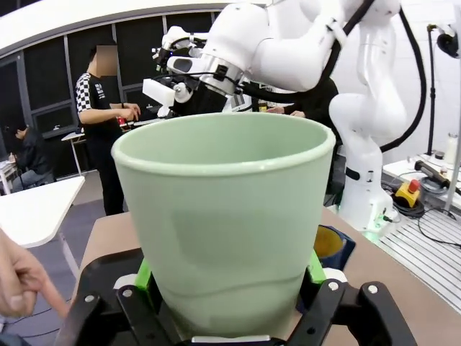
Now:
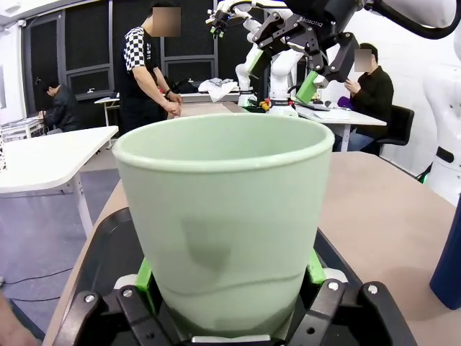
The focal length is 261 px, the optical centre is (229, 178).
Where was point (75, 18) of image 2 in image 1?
[33, 57]
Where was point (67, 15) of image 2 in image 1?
[25, 55]
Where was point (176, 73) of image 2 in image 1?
[135, 100]
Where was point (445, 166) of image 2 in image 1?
[355, 183]
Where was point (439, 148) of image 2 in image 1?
[347, 168]
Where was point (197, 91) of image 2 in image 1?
[156, 116]
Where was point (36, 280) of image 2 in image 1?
[34, 317]
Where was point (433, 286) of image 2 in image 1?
hidden
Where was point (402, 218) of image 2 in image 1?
hidden
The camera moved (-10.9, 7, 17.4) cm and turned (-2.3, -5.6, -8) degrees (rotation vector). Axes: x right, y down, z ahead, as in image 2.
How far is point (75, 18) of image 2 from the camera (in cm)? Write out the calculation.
Same point in image 1: (33, 57)
Lens distortion: too large to triangulate
Estimated depth ≈ 327.2 cm
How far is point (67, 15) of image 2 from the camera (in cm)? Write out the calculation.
Same point in image 1: (25, 55)
Lens distortion: too large to triangulate
Estimated depth ≈ 320.8 cm
